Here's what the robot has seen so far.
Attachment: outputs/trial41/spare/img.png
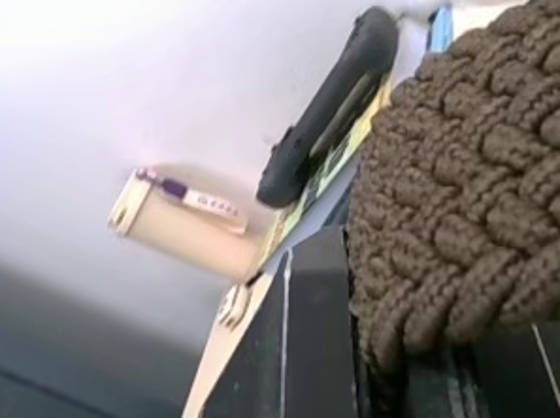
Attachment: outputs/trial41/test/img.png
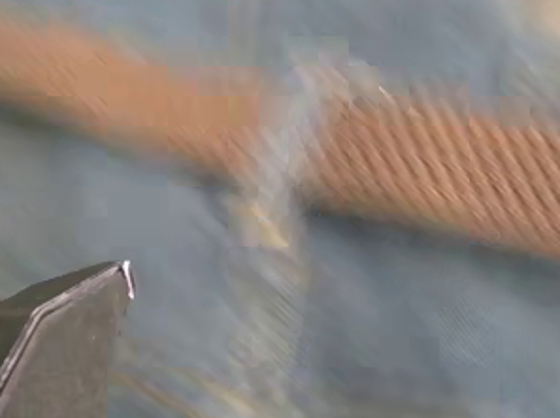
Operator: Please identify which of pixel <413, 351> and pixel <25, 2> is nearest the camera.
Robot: Pixel <413, 351>.
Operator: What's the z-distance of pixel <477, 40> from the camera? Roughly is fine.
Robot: 0.24 m.
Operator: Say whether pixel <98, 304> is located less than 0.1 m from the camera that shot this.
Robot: Yes.
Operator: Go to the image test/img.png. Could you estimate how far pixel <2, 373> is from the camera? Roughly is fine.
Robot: 0.06 m.
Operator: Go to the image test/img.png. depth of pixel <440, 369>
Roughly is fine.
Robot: 0.17 m.
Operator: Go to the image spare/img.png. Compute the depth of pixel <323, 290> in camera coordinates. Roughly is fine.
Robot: 0.07 m.
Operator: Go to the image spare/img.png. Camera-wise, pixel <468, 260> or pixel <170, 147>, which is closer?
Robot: Pixel <468, 260>.
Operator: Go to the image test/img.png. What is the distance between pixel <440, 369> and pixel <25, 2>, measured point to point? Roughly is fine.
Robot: 0.17 m.
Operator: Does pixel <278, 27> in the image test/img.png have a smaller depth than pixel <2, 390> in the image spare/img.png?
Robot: Yes.
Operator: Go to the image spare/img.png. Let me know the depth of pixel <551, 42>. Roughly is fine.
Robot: 0.07 m.
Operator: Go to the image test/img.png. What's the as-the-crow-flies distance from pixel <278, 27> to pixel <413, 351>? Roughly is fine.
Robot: 0.11 m.
